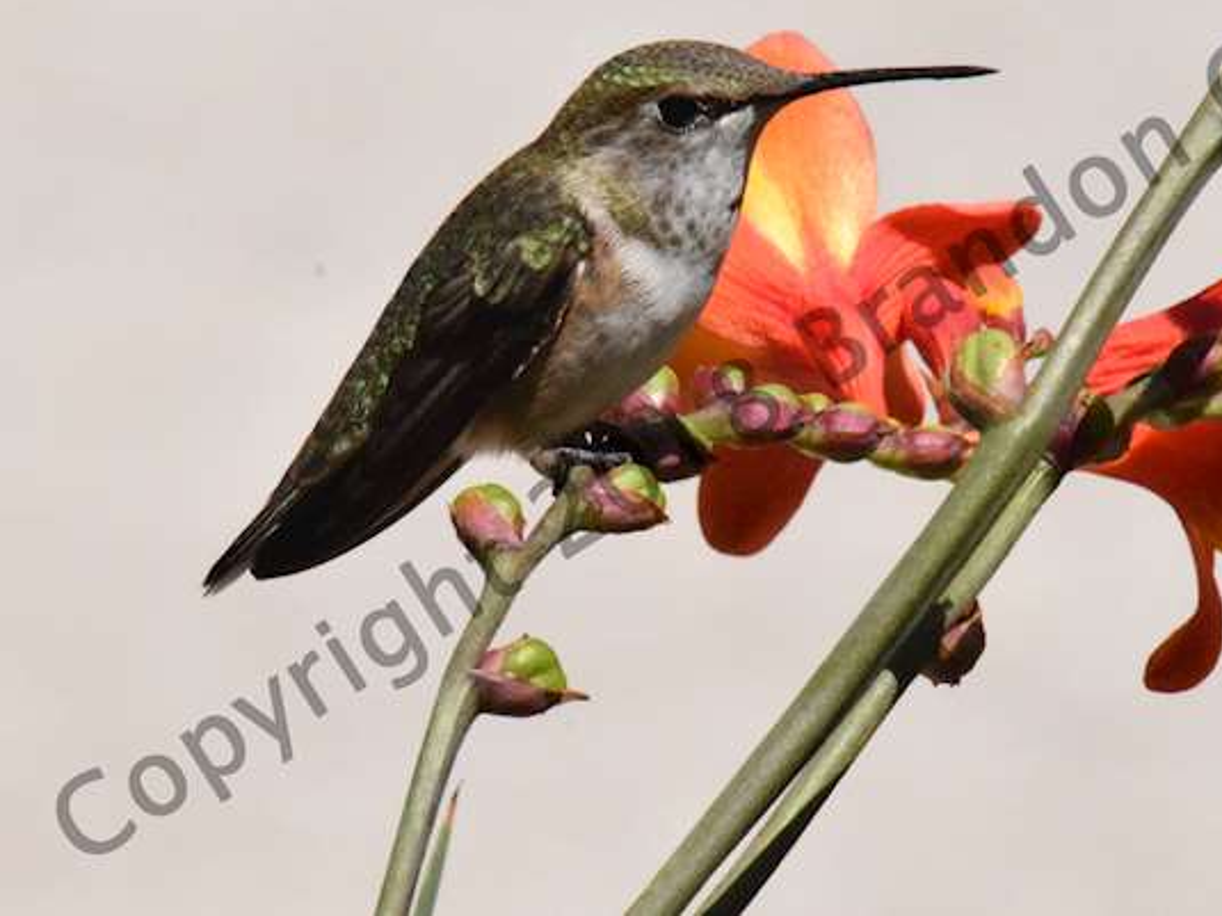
breadth of the hummingbird: 24 mm
the hummingbird max extent: 90 mm
nearest pick (the red flower at pixel column 837, row 293, the hummingbird): the red flower
est. distance the hummingbird at pixel column 540, row 295 to the red flower at pixel column 837, row 293: 60 mm
